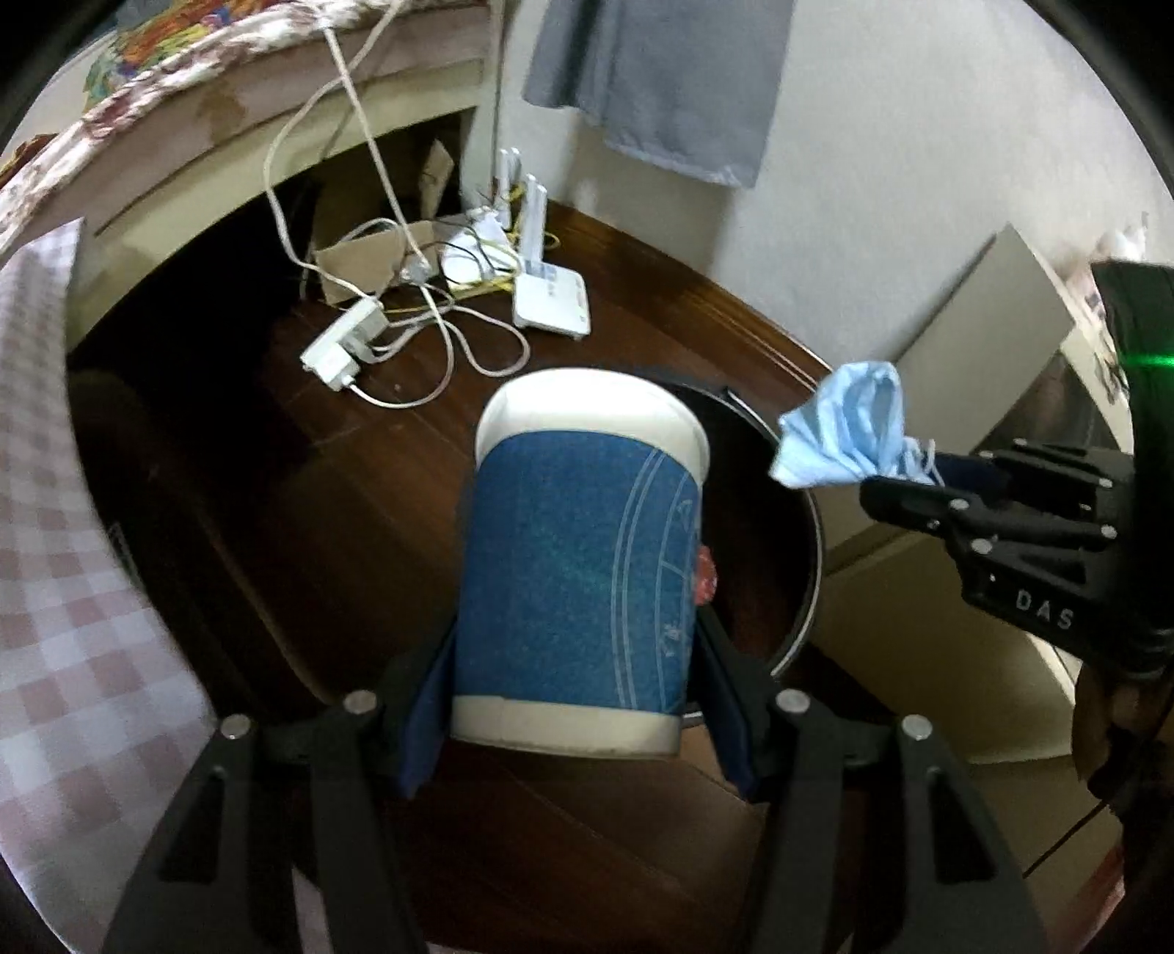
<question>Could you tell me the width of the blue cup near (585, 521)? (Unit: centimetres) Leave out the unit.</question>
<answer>5.2</answer>
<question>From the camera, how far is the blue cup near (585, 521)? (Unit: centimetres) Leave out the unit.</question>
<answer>9.1</answer>
